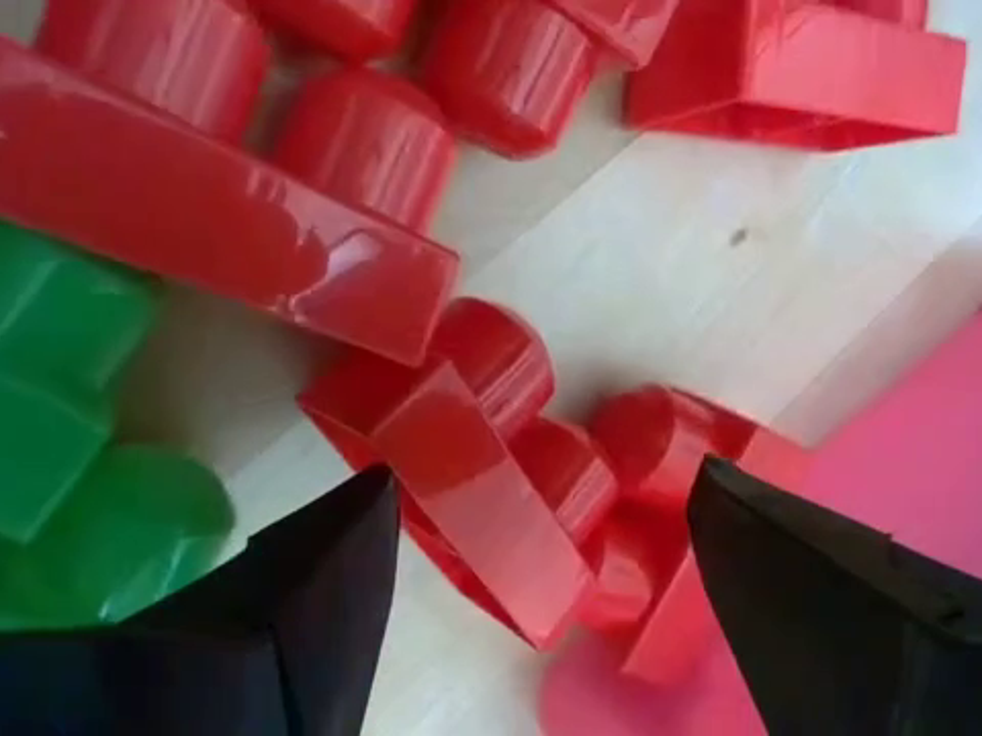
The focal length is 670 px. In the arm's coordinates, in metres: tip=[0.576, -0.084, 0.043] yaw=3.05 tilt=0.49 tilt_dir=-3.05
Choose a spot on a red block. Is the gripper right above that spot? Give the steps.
Red block: at (475, 481)
Spot straight below the gripper: (516, 468)
Gap right in the picture ≈ -0.007 m
Gap up in the picture ≈ -0.001 m
Picture right, in the arm's axes = (cos(yaw), sin(yaw)) = (cos(3.05), sin(3.05)) = (-0.996, 0.091)
Picture up, in the arm's axes = (-sin(yaw), cos(yaw)) = (-0.091, -0.996)
Move = gap right · picture right + gap up · picture up = -0.007 · (-0.996, 0.091) + (-0.001) · (-0.091, -0.996) = (0.007, 0.000) m
New position = tip + move = (0.576, -0.084) + (0.007, 0.000) = (0.583, -0.084) m
Length of the move = √(0.007² + 0.000²) = 0.007 m
Lined up (within 0.02 m)? 0.007 < 0.02, so yes
